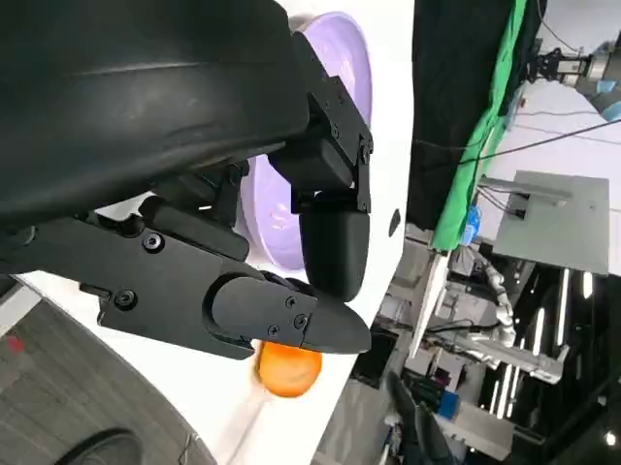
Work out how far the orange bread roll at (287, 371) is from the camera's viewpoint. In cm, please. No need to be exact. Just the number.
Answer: 38
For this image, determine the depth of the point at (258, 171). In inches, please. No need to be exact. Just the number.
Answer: 11
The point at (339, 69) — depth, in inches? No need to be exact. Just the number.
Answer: 13
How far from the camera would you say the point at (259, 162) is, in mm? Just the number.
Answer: 262
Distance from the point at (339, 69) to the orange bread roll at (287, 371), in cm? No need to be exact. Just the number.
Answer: 29
